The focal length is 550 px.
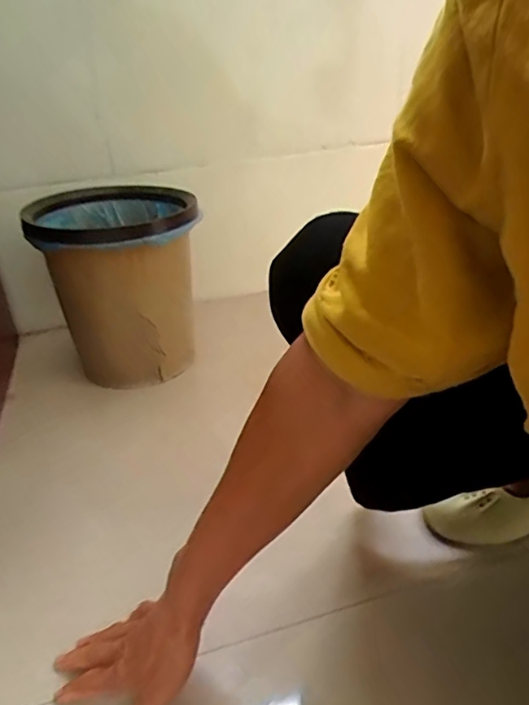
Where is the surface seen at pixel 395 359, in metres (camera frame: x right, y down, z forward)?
(0.067, 0.004, 0.284)

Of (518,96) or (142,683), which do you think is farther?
(142,683)

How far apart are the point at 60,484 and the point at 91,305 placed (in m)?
0.295

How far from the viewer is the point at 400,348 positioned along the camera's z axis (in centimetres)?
28.1

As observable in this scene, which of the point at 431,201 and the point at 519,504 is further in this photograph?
the point at 519,504

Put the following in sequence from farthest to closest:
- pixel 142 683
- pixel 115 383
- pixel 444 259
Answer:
pixel 115 383
pixel 142 683
pixel 444 259

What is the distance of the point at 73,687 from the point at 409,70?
2.698m

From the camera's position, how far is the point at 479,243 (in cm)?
24.9

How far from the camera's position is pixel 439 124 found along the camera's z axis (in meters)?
0.224

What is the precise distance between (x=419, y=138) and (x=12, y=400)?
82.8 centimetres

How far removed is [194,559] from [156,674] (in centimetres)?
9.2

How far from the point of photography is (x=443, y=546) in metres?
0.585

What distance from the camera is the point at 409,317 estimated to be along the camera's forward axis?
0.272 meters

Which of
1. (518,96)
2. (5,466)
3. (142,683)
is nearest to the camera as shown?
(518,96)

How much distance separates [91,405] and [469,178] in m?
0.821

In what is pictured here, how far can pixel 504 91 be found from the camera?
7.63 inches

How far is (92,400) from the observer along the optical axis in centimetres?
94.3

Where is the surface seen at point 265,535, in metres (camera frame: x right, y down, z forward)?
(0.001, 0.132, 0.396)

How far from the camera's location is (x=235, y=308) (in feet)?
3.995

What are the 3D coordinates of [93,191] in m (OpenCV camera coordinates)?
(-0.315, -0.297, 1.010)

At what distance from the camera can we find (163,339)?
905mm

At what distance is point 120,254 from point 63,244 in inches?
3.31

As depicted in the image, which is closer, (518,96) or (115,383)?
(518,96)
